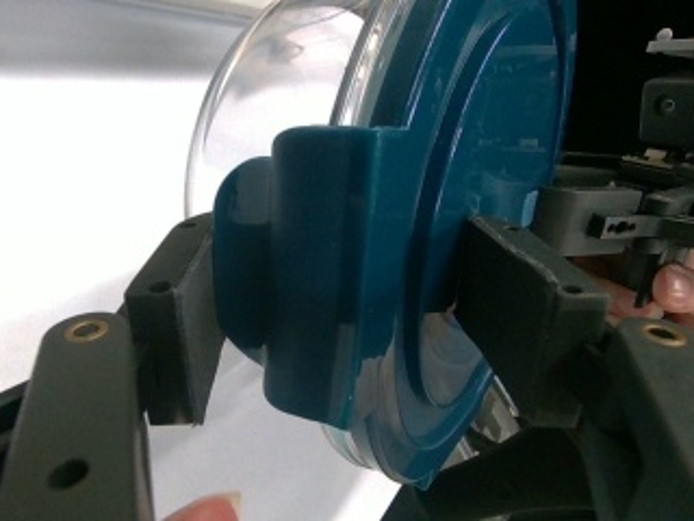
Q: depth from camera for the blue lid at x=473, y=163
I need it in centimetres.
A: The camera is 11.5 centimetres from the blue lid at x=473, y=163.
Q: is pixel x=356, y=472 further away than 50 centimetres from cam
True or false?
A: false
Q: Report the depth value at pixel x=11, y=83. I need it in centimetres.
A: It's about 18.1 centimetres away.
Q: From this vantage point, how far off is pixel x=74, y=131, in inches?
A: 7.6 inches, roughly.
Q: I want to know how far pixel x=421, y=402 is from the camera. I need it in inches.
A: Pixel x=421, y=402 sits about 4.9 inches away.
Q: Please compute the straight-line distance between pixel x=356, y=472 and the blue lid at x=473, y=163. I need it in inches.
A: About 7.1 inches apart.
